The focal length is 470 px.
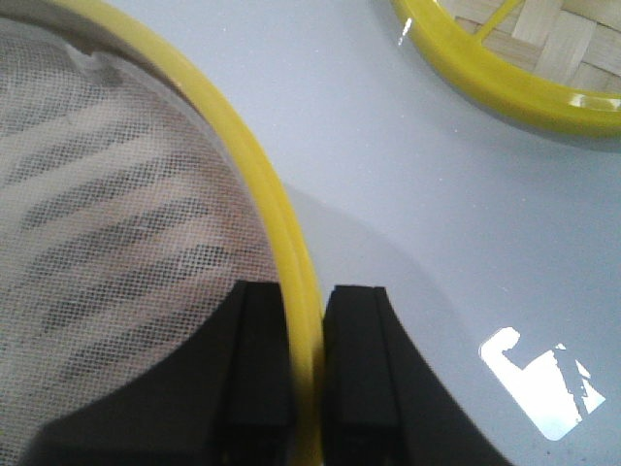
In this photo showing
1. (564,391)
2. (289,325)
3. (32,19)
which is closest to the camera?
(289,325)

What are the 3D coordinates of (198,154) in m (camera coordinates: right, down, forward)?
(-0.034, -0.017, 0.143)

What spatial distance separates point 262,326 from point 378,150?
0.16 meters

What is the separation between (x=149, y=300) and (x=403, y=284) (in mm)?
124

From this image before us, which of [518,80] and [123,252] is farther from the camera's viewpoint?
[518,80]

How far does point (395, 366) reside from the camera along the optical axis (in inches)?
3.38

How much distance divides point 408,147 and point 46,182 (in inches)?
6.36

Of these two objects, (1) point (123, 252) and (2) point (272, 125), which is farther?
(2) point (272, 125)

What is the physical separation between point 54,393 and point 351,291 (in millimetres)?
95

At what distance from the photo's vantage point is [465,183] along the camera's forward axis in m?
0.23

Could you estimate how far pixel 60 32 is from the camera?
13.7 cm

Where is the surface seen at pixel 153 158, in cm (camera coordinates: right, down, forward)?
(-4.8, -1.6, 14.6)

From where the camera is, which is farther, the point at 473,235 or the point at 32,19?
the point at 473,235

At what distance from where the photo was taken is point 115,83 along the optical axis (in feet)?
0.47

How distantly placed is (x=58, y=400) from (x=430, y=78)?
0.697 feet

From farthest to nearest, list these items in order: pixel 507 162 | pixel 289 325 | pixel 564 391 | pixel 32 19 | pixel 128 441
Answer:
pixel 507 162
pixel 564 391
pixel 32 19
pixel 289 325
pixel 128 441

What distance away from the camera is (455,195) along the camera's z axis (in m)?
0.23

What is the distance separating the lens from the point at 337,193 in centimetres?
23.7

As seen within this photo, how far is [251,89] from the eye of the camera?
25.0 centimetres

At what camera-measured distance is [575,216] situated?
9.07 inches

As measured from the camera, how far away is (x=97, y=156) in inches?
5.89

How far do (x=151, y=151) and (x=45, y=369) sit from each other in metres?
0.07

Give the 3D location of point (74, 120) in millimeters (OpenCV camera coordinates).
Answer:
(-74, -28, 150)
